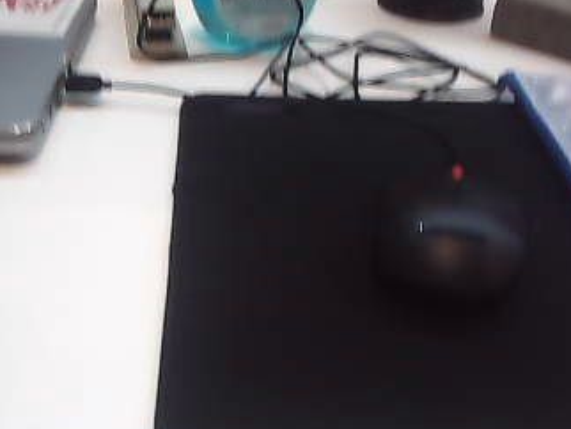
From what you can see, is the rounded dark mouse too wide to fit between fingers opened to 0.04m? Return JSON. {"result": true}
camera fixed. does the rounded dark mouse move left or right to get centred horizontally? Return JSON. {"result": "left"}
